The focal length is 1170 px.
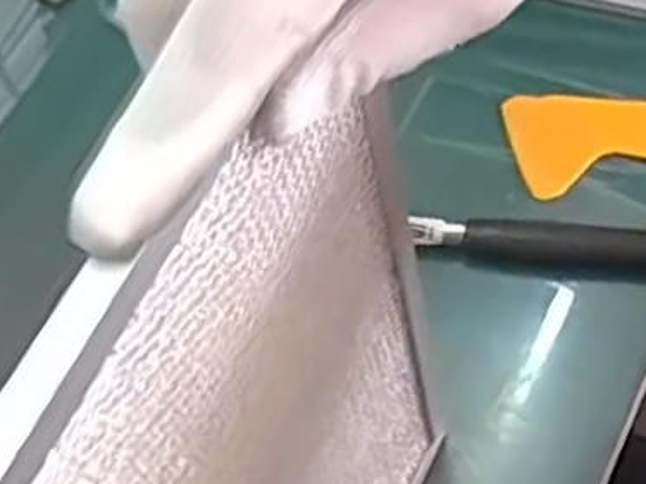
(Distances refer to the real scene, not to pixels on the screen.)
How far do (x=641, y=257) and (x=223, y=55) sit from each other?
0.416 meters

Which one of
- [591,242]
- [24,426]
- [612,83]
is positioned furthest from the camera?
[612,83]

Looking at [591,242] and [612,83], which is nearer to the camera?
[591,242]

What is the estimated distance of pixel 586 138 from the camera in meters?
0.651

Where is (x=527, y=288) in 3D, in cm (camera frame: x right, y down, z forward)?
(11.0, 2.5, 61.8)

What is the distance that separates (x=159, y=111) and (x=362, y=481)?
0.333 m

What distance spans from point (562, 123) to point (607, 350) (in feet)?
0.464

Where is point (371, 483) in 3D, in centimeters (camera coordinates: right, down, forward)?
(2.2, 10.9, 52.8)

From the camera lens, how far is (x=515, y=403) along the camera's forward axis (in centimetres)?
57.1

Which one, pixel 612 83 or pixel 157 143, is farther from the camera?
pixel 612 83

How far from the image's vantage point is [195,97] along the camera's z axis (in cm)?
22.4

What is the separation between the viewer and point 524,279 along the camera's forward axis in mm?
618

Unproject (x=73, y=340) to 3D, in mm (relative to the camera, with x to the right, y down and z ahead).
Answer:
(-47, 19, 230)

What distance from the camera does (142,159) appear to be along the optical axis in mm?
226

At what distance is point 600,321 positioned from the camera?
0.595 m

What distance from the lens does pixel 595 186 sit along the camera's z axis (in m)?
0.795

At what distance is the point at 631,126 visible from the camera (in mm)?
646

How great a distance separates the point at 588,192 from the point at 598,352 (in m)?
0.233

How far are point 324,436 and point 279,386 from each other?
1.23 inches

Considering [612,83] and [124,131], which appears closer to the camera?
[124,131]

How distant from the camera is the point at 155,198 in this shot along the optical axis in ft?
0.750

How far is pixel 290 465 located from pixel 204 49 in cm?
32.0

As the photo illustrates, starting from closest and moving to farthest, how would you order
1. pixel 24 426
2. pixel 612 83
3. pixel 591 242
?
pixel 24 426, pixel 591 242, pixel 612 83
